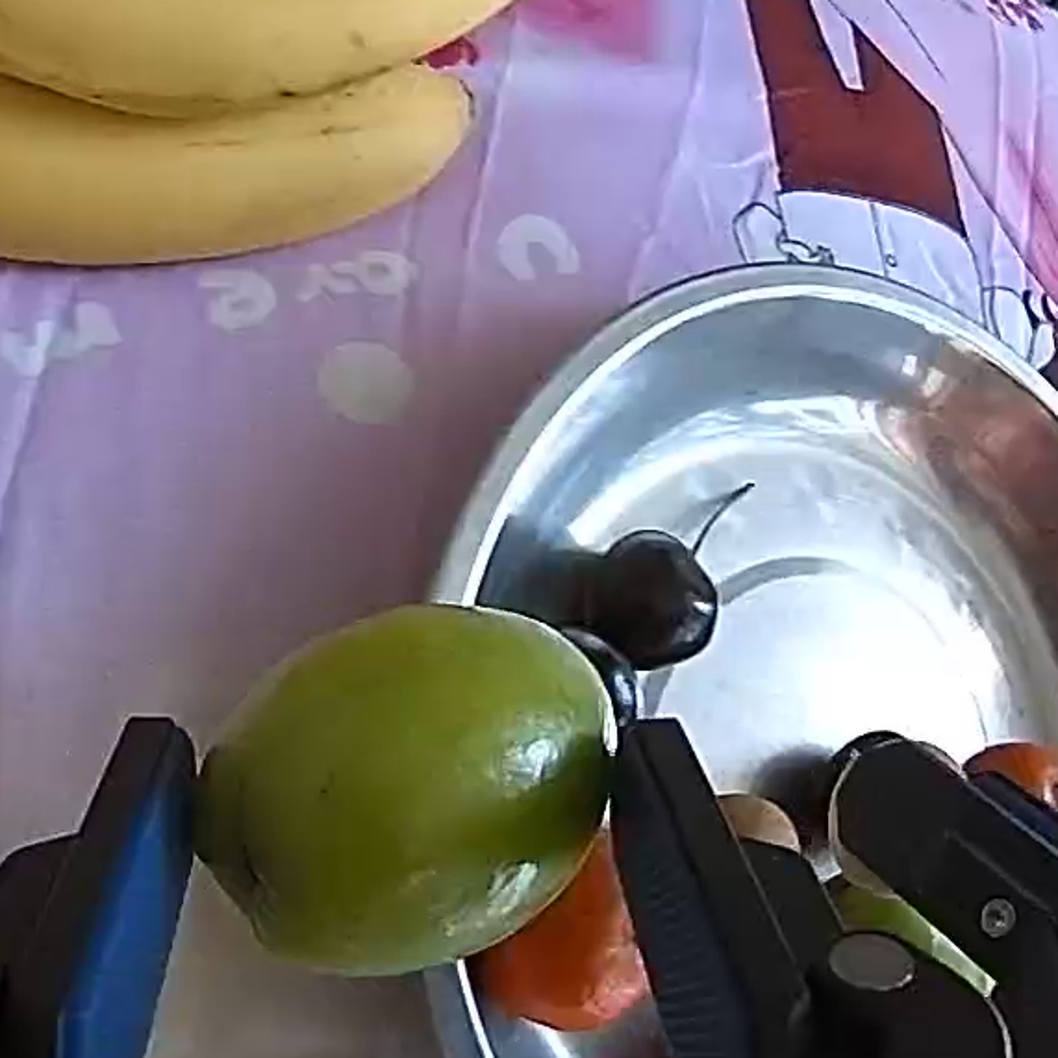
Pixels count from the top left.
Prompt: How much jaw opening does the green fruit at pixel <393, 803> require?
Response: In reality, the green fruit at pixel <393, 803> is 4.5 centimetres wide.

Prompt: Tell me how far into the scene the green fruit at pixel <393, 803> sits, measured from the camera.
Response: The camera is separated from the green fruit at pixel <393, 803> by 10.5 centimetres.

